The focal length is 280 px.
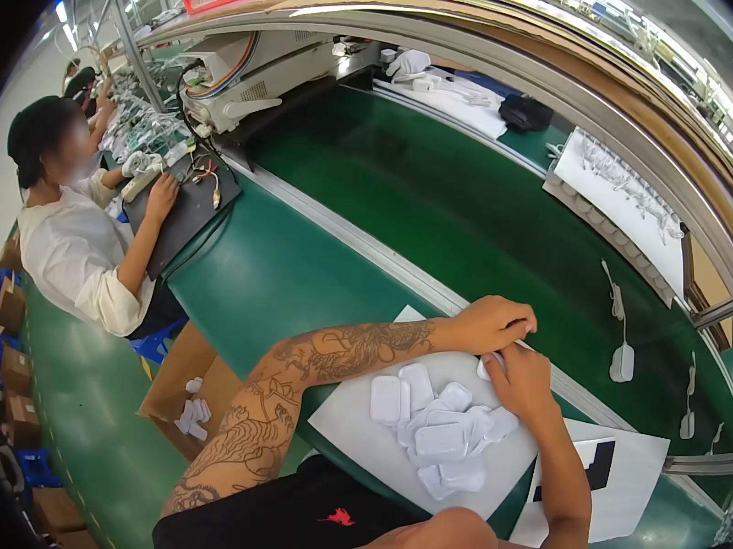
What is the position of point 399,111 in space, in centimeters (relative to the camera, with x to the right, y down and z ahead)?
(10.7, -58.9, 88.9)

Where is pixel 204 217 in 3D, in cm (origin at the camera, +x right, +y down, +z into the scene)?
(-36.3, -13.1, 54.7)

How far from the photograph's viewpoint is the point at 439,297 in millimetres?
456

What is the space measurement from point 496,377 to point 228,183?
0.670m

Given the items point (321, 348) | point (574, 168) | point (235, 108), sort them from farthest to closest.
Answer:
point (574, 168) → point (235, 108) → point (321, 348)

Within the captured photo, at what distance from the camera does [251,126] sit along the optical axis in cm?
56.2

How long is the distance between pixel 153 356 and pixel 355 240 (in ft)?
3.190

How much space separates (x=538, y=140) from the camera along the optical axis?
0.658m

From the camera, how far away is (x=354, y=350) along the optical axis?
364 millimetres

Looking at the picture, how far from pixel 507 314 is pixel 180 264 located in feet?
2.030

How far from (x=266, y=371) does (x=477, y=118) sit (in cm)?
78.1

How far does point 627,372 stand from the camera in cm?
34.5

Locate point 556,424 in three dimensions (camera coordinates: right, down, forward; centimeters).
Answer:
(27.6, 21.9, 29.7)

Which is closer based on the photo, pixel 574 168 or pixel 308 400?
pixel 308 400

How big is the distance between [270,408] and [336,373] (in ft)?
0.389

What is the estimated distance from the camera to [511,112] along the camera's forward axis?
0.628m

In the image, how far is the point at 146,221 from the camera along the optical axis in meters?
0.503

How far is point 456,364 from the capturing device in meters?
0.399

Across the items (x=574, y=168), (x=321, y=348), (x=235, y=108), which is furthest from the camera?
(x=574, y=168)

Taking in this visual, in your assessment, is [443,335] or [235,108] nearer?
[443,335]

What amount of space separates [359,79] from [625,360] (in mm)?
978

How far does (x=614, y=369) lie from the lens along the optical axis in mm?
368

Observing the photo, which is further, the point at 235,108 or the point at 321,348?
the point at 235,108
